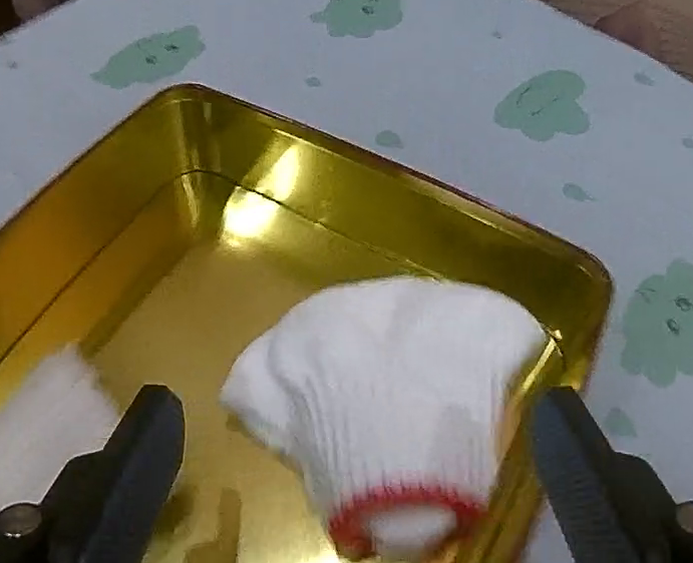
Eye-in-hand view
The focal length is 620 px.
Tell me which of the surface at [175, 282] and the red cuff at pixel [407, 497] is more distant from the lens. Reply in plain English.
I think the surface at [175, 282].
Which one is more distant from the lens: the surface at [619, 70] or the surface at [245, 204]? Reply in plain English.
the surface at [619, 70]
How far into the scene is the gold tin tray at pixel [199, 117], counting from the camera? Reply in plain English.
8.8 inches, roughly.
